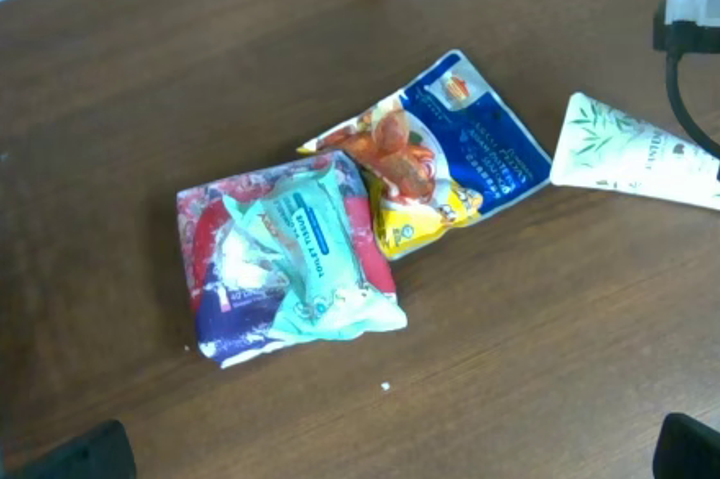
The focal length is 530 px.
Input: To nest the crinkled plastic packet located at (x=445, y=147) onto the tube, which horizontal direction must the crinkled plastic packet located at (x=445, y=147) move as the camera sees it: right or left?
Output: right
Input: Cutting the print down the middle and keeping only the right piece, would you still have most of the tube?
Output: yes
